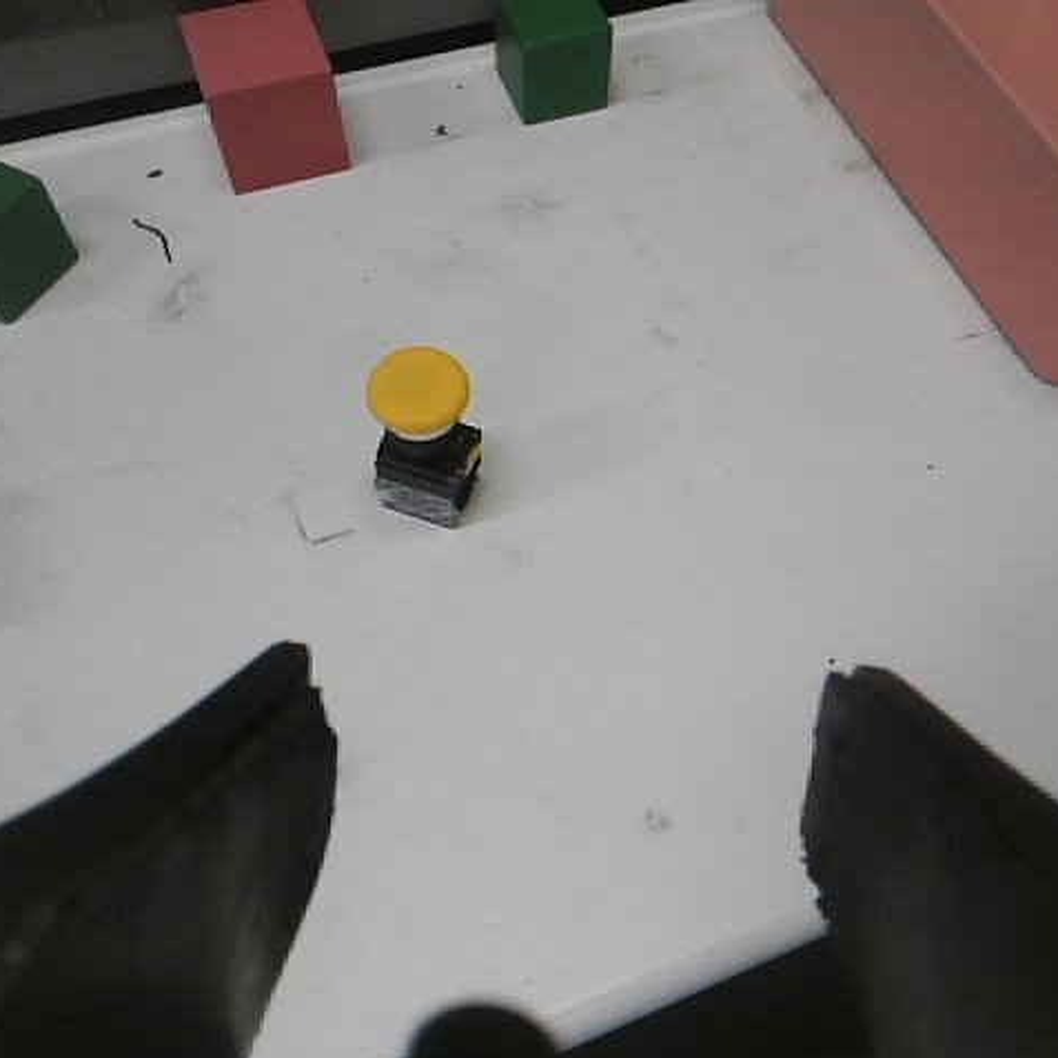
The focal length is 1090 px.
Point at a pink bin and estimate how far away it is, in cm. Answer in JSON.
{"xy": [1021, 138], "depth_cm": 45.7}
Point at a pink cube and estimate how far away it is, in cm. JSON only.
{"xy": [258, 54], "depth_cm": 50.5}
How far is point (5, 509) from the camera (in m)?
0.446
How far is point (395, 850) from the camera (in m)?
0.379
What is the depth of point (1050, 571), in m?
0.448
